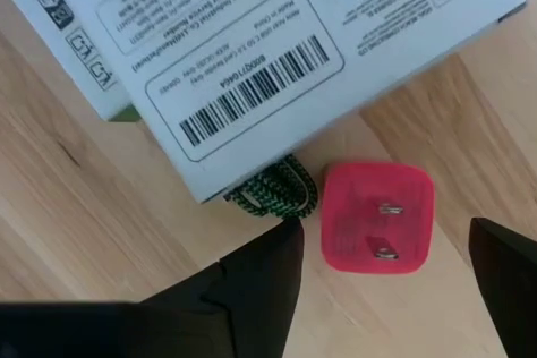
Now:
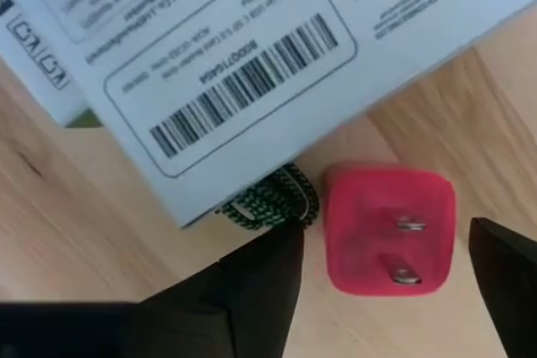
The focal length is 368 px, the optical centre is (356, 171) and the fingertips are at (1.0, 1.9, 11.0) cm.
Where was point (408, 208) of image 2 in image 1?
[394, 197]
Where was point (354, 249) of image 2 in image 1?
[345, 232]
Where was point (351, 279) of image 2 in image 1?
[343, 258]
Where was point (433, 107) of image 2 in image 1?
[422, 110]
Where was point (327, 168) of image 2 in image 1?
[327, 163]
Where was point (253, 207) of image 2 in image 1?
[259, 196]
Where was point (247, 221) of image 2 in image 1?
[254, 208]
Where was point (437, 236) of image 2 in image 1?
[418, 222]
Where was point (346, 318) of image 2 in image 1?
[338, 296]
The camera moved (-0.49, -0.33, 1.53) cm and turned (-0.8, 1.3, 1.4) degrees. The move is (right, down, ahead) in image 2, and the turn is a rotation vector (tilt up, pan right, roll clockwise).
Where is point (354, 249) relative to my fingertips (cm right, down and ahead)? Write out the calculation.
In image 1: (345, 232)
Lens distortion: small
Corrected for the turn = (345, 232) rotated by (0.8, -1.3, -1.4) degrees = (338, 227)
Disparity in y = 227 − 249 = -22 px
Pixels from centre = 227 − 171 = 56 px
Depth = (focal length × move down − pixels from centre × move ahead) / disparity = (368 × (-0.33) − 56 × 1.53) / (-22) = (-121.44 − 85.68) / (-22) = -207.12 / (-22) = 9.4 cm
Right of the camera = (x − centre x) × depth / focal length = (354 − 356) × 9.4 / 368 = -0.1 cm
Down from the camera = (y − centre y) × depth / focal length = (249 − 171) × 9.4 / 368 = 2.0 cm
Offset = (right, down, depth) − fingertips = (-0.1, 2.0, 9.4) − (1.0, 1.9, 11.0) = (-1.1, 0.1, -1.6) cm
Between the fingers? yes
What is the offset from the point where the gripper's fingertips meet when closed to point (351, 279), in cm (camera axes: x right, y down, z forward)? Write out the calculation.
In image 1: (343, 258)
Lens distortion: small
Corrected for the turn = (343, 258) rotated by (0.8, -1.3, -1.4) degrees = (337, 253)
Disparity in y = 253 − 279 = -26 px
Pixels from centre = 253 − 171 = 82 px
Depth = (focal length × move down − pixels from centre × move ahead) / disparity = (368 × (-0.33) − 82 × 1.53) / (-26) = (-121.44 − 125.46) / (-26) = -246.9 / (-26) = 9.5 cm
Right of the camera = (x − centre x) × depth / focal length = (351 − 356) × 9.5 / 368 = -0.1 cm
Down from the camera = (y − centre y) × depth / focal length = (279 − 171) × 9.5 / 368 = 2.8 cm
Offset = (right, down, depth) − fingertips = (-0.1, 2.8, 9.5) − (1.0, 1.9, 11.0) = (-1.1, 0.9, -1.5) cm
Between the fingers? yes
